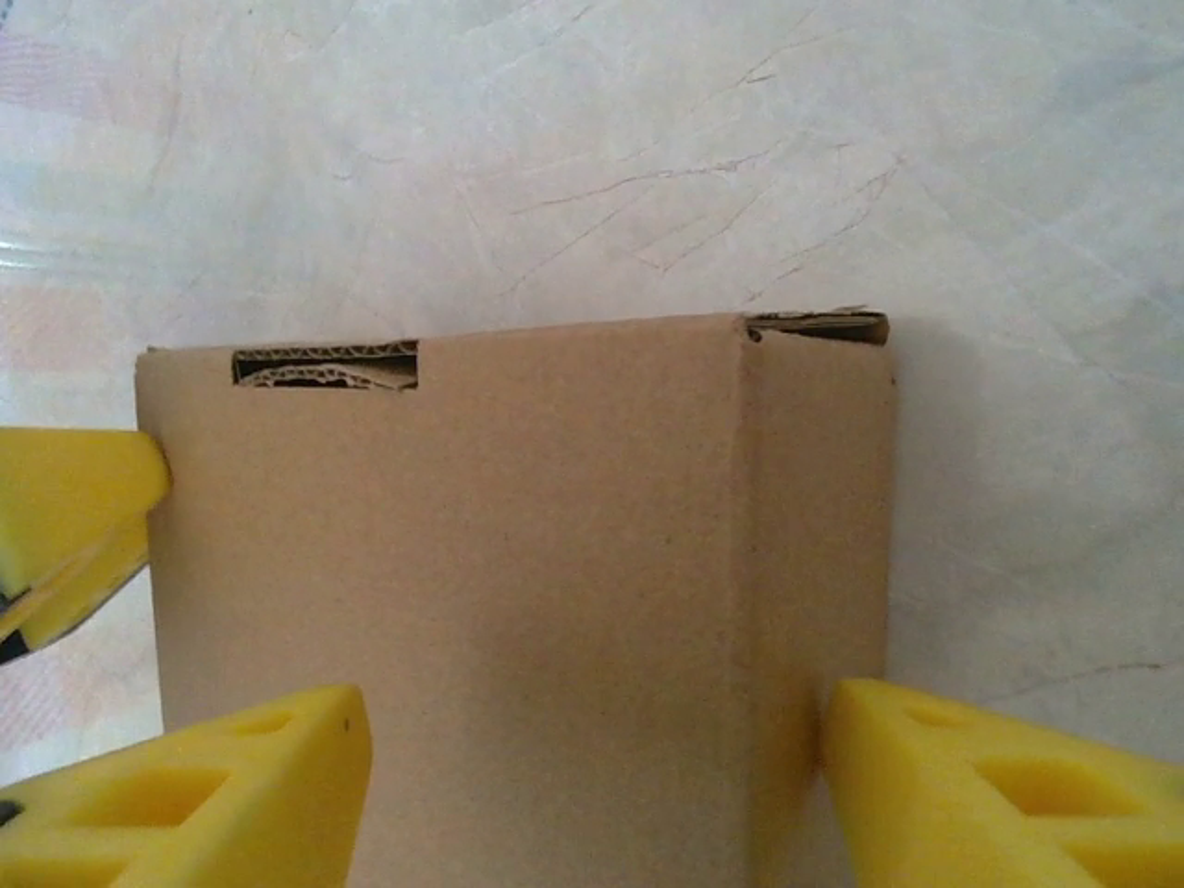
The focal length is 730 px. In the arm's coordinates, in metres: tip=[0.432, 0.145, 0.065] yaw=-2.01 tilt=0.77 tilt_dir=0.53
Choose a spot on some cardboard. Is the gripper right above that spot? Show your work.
Cardboard: pixel (585, 554)
Where the gripper would land: (595, 720)
Gap right in the image ≈ 0.000 m
Gap up in the image ≈ 0.022 m
Image right, in the arm's axes = (cos(yaw), sin(yaw)) = (cos(-2.01), sin(-2.01)) = (-0.425, -0.905)
Image up, in the arm's axes = (-sin(yaw), cos(yaw)) = (0.905, -0.425)
Move = gap right × image right + gap up × image up = 0.000 × (-0.425, -0.905) + 0.022 × (0.905, -0.425) = (0.020, -0.009) m
Target = tip + move = (0.432, 0.145) + (0.020, -0.009) = (0.452, 0.136) m
Length of the move = √(0.020² + (-0.009)²) = 0.022 m
Lined up (within 0.02 m)? 0.022 ≥ 0.02, so no
